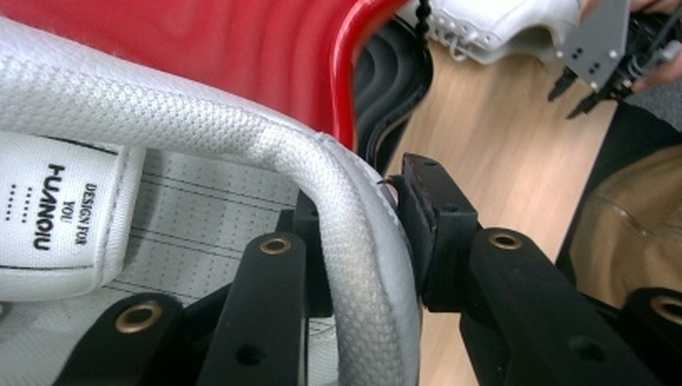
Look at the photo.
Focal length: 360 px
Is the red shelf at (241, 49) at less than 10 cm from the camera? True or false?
False.
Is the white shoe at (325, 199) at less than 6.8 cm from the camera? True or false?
False.
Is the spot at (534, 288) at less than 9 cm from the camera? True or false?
True.
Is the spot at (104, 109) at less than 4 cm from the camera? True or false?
False.
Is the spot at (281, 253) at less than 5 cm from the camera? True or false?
False.
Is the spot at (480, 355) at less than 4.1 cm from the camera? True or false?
False.
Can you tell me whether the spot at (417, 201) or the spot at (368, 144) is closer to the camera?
spot at (417, 201)
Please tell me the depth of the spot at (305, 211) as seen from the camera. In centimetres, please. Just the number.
9.0
